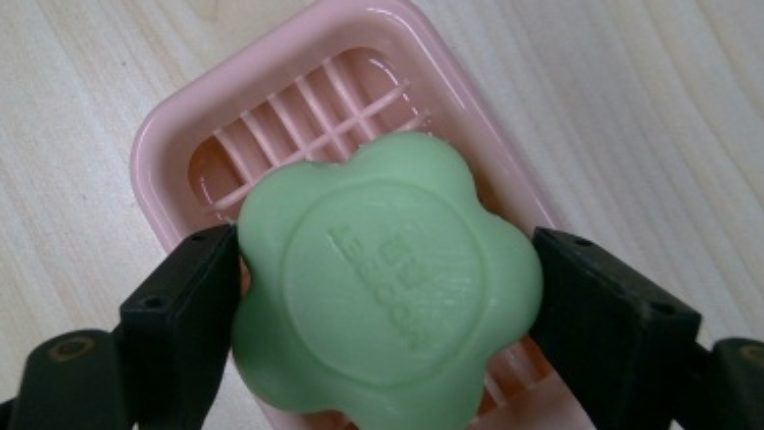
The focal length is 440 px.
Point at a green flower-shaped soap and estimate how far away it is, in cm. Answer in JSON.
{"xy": [371, 345], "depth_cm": 7.3}
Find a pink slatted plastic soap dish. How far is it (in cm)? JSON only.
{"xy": [351, 76], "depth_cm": 12.2}
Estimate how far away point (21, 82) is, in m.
0.14
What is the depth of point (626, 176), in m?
0.14
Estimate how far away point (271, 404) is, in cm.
8.0
